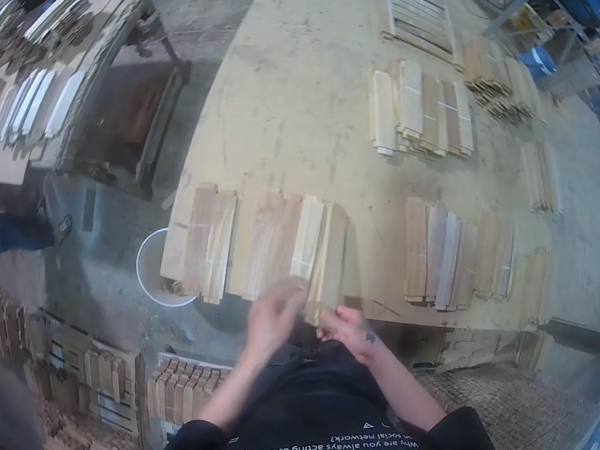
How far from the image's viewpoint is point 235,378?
36.2cm

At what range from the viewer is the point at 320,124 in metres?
0.56

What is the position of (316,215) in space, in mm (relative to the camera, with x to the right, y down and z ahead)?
(35, -19, 547)

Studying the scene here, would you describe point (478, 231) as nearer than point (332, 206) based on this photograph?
No

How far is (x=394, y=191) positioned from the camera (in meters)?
0.58

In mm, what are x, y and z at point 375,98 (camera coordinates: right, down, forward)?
(186, -312, 574)

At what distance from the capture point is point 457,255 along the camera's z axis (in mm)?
577

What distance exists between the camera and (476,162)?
0.60 m

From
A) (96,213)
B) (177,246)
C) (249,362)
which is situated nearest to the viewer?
(249,362)

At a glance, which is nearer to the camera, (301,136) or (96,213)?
(301,136)

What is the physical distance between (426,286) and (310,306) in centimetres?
29.4

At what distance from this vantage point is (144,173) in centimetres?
117.8

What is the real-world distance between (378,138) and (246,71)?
360 millimetres

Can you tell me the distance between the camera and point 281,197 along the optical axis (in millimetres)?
542

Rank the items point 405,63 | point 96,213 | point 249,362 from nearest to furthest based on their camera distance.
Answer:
point 249,362 → point 405,63 → point 96,213

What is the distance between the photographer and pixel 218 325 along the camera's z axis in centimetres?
124.3

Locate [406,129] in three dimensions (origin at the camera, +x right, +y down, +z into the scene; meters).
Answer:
(0.241, -0.216, 0.529)

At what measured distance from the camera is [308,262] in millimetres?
529

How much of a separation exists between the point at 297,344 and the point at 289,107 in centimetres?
58.7

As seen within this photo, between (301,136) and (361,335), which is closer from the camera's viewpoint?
(361,335)

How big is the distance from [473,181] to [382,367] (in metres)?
0.54

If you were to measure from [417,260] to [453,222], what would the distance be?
0.503 feet

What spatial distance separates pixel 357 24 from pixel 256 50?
0.33 meters
